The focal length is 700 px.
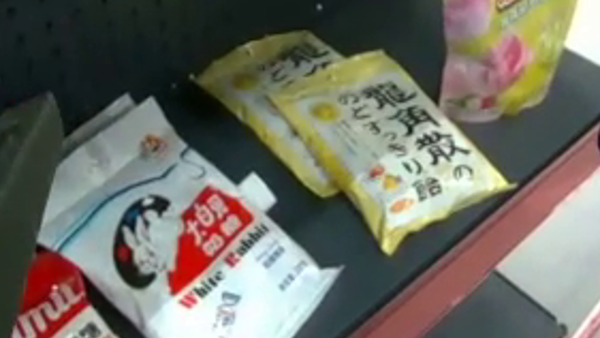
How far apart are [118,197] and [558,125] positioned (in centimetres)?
38.9

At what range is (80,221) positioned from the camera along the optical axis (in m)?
0.494

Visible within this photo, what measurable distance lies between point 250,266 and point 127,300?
0.087 metres

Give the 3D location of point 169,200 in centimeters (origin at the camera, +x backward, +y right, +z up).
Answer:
(-51.1, -9.3, -2.3)

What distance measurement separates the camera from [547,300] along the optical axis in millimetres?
1032

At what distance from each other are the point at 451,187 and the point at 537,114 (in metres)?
0.139

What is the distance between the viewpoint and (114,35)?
58.6 cm

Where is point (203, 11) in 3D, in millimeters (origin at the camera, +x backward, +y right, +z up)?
(-638, -86, 142)

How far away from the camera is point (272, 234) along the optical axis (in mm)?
514

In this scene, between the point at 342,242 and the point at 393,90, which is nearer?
the point at 342,242

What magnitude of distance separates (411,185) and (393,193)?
17 mm

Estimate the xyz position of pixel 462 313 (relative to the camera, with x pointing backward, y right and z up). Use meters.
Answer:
(-0.916, 0.209, -0.185)

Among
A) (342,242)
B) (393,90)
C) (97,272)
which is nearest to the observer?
(97,272)

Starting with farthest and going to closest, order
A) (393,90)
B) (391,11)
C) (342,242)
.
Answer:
(391,11) > (393,90) > (342,242)

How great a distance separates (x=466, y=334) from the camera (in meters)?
0.897

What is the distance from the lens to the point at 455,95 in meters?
0.627

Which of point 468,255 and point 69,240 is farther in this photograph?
point 468,255

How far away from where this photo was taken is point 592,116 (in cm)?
65.1

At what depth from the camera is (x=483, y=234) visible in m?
0.568

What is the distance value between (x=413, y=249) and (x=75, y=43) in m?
0.313

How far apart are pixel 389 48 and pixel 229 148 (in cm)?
20.3

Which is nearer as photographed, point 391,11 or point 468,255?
point 468,255

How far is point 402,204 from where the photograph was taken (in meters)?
0.549
